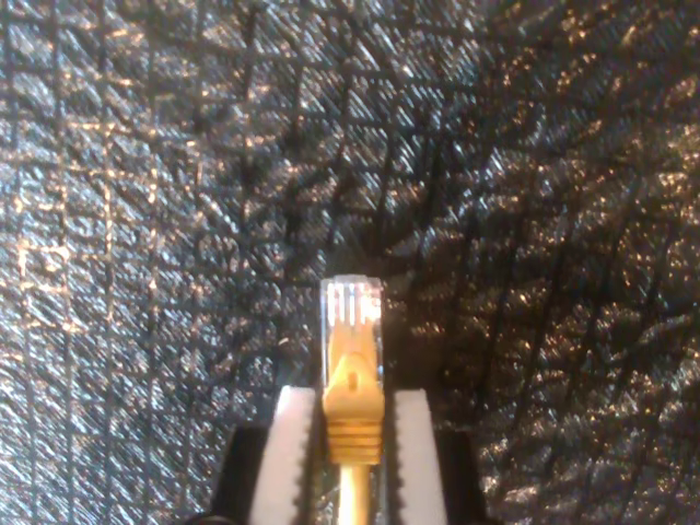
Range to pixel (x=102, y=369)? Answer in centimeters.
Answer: 14.6cm.
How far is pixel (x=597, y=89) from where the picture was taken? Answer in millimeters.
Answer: 114mm.
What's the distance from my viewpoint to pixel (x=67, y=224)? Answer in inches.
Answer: 5.3in.
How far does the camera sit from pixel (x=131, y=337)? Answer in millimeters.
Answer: 142mm.
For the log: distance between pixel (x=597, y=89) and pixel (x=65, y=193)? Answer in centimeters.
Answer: 10.0cm.
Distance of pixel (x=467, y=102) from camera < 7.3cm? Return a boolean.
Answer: False
